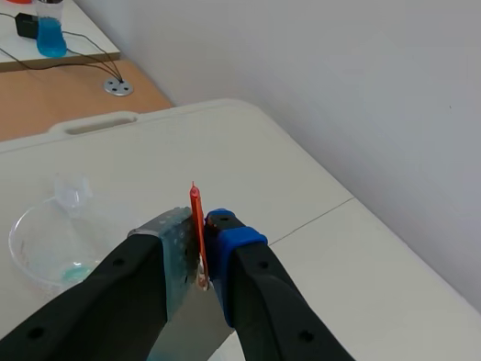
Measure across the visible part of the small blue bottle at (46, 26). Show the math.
Physical span ≈ 5.3 cm
Endpoints: (38, 27), (61, 26)
Span in pixels = sqrt((61 - 38)^2 + (27 - 26)^2) = 23 px
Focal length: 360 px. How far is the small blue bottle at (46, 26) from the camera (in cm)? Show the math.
Depth = focal length * physical span / span in pixels = 360 * 5.3 / 23 = 83.0 cm
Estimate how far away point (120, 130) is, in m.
0.498
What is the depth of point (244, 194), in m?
0.490
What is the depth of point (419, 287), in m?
0.470
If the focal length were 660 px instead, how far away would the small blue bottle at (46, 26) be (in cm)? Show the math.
Depth = focal length * physical span / span in pixels = 660 * 5.3 / 23 = 152.1 cm
